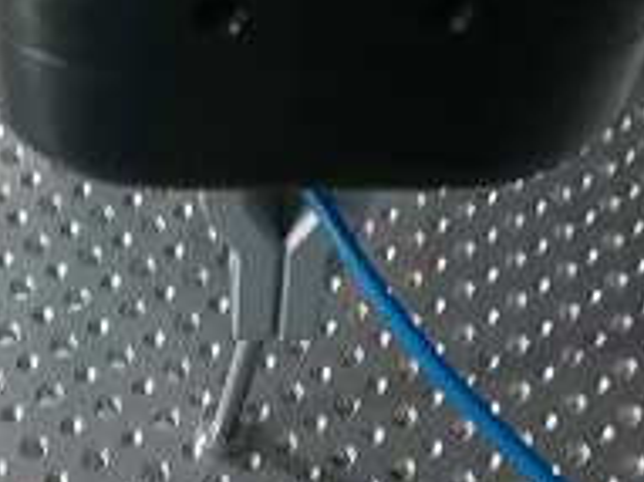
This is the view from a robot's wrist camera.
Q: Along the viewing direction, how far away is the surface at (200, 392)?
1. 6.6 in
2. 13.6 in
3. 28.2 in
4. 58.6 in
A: 2
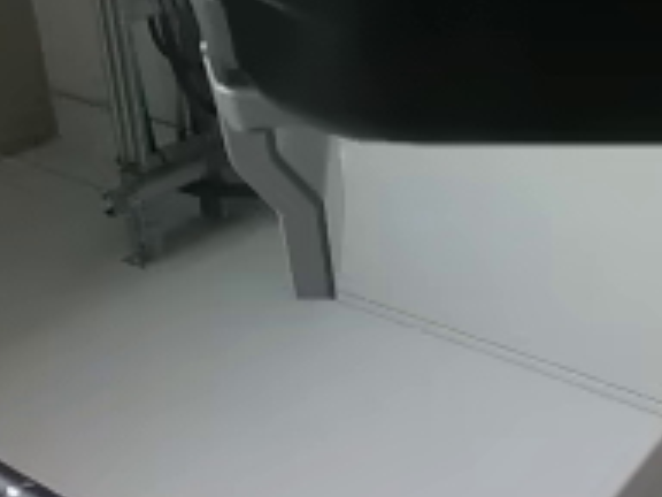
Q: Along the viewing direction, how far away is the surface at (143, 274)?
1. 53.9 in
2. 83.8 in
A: 2
